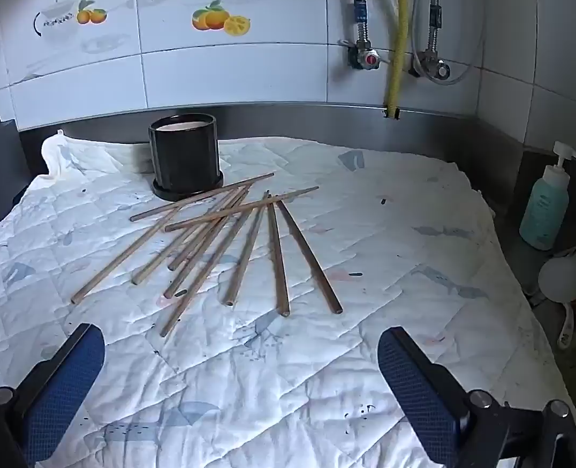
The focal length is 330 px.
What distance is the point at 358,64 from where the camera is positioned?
1.696 ft

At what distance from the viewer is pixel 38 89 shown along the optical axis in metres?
0.481

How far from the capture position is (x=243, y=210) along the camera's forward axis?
446 millimetres

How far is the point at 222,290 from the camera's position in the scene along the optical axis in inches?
12.62

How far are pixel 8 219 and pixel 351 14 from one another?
0.696 m

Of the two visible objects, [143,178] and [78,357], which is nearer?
[78,357]

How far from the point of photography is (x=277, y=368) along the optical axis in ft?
0.805

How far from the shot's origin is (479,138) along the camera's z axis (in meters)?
0.555

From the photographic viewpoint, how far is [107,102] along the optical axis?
0.525 metres

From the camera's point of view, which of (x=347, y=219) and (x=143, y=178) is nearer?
(x=347, y=219)

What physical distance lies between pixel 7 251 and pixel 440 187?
678 mm

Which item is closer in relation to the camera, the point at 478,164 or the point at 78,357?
the point at 78,357

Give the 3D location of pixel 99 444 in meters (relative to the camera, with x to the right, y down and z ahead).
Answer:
(-0.128, 0.154, 0.172)

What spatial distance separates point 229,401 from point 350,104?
0.518m

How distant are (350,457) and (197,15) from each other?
623mm

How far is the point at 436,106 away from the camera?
57.1 cm

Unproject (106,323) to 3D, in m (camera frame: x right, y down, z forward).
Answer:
(-0.168, 0.087, 0.267)

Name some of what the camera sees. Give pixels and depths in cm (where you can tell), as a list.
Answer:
- soap pump bottle (546, 203)
- cloth (291, 422): 20.7 cm
